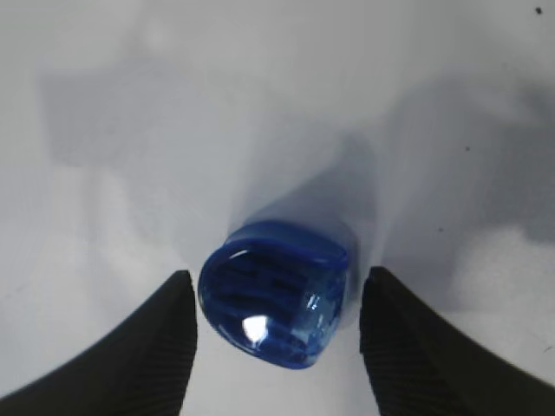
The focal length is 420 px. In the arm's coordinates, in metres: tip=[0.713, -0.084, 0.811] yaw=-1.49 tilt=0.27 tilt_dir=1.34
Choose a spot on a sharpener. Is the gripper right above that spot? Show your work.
Sharpener: pixel (275, 294)
Spot straight below the gripper: (274, 280)
Error right in the image ≈ 0.001 m
Error up in the image ≈ -0.001 m
Image right, in the arm's axes = (cos(yaw), sin(yaw)) = (cos(-1.49), sin(-1.49)) = (0.081, -0.997)
Image up, in the arm's axes = (-sin(yaw), cos(yaw)) = (0.997, 0.081)
Move = error right · image right + error up · image up = 0.001 · (0.081, -0.997) + (-0.001) · (0.997, 0.081) = (-0.001, -0.001) m
New position = tip + move = (0.713, -0.084) + (-0.001, -0.001) = (0.712, -0.085) m
Length of the move = √((-0.001)² + (-0.001)²) = 0.001 m
Lined up (within 0.02 m)? 0.001 < 0.02, so yes
